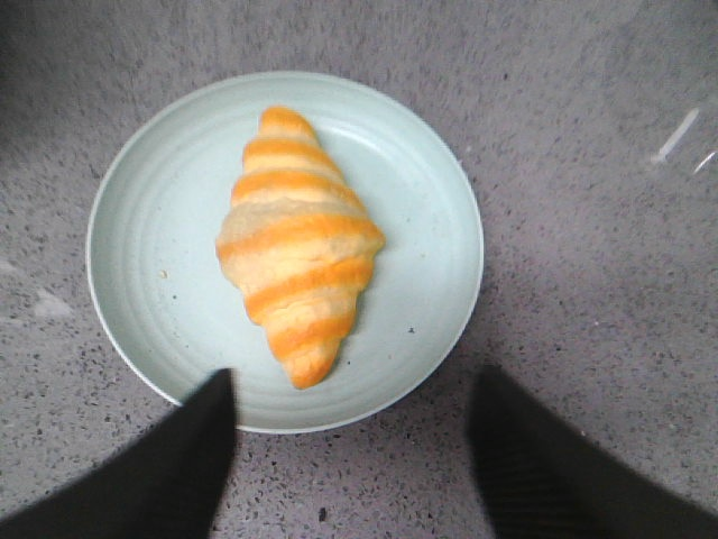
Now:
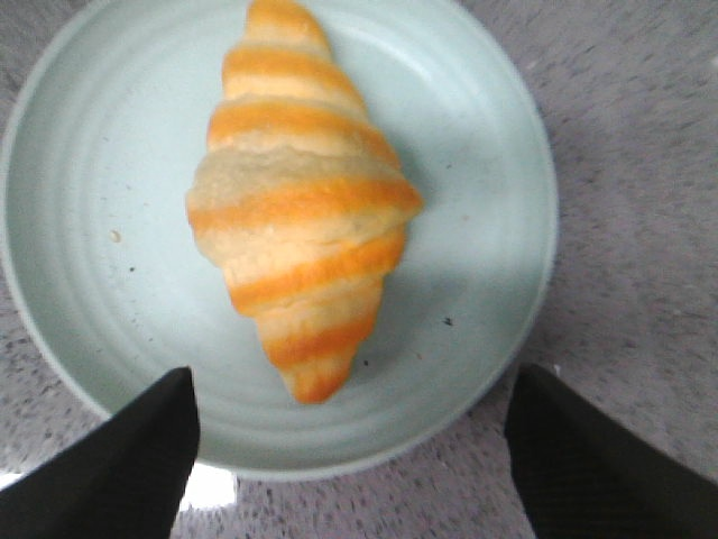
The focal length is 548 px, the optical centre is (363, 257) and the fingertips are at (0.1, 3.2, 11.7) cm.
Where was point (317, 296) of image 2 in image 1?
[306, 298]
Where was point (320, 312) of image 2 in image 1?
[309, 310]
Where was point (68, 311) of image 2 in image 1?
[129, 325]
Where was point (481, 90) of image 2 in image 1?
[428, 165]
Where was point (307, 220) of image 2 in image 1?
[298, 243]
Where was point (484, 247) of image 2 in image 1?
[436, 275]
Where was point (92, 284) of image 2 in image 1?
[146, 307]
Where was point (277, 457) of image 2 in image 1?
[279, 424]
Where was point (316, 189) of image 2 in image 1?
[304, 221]
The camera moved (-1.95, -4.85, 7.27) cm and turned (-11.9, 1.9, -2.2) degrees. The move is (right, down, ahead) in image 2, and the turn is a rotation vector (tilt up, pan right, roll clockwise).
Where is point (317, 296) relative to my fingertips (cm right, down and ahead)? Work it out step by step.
Same point in image 1: (306, 298)
Lens distortion: small
Corrected for the turn = (306, 298) rotated by (11.9, -1.9, 2.2) degrees = (288, 181)
Parallax in y = 181 - 296 = -115 px
Pixels from centre = 181 - 257 = -76 px
Depth = (focal length · move down - pixels from centre · move ahead) / parallax = (548 · (-4.85) - (-76) · 7.27) / (-115) = (-2657.8 - (-552.52)) / (-115) = -2105.28 / (-115) = 18.3 cm
Right of the camera = (x - centre x) · depth / focal length = (317 - 363) · 18.3 / 548 = -1.5 cm
Down from the camera = (y - centre y) · depth / focal length = (296 - 257) · 18.3 / 548 = 1.3 cm
From the fingertips = (right, down, depth) - fingertips = (-1.5, 1.3, 18.3) - (0.1, 3.2, 11.7) = (-1.6, -1.9, 6.6) cm
If I closed now, would that point be between the fingertips? no
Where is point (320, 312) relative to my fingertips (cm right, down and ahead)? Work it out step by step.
Same point in image 1: (309, 310)
Lens distortion: small
Corrected for the turn = (309, 310) rotated by (11.9, -1.9, 2.2) degrees = (291, 193)
Parallax in y = 193 - 312 = -119 px
Pixels from centre = 193 - 257 = -64 px
Depth = (focal length · move down - pixels from centre · move ahead) / parallax = (548 · (-4.85) - (-64) · 7.27) / (-119) = (-2657.8 - (-465.28)) / (-119) = -2192.52 / (-119) = 18.4 cm
Right of the camera = (x - centre x) · depth / focal length = (320 - 363) · 18.4 / 548 = -1.4 cm
Down from the camera = (y - centre y) · depth / focal length = (312 - 257) · 18.4 / 548 = 1.8 cm
From the fingertips = (right, down, depth) - fingertips = (-1.4, 1.8, 18.4) - (0.1, 3.2, 11.7) = (-1.5, -1.4, 6.7) cm
If I closed now, would that point be between the fingertips? no
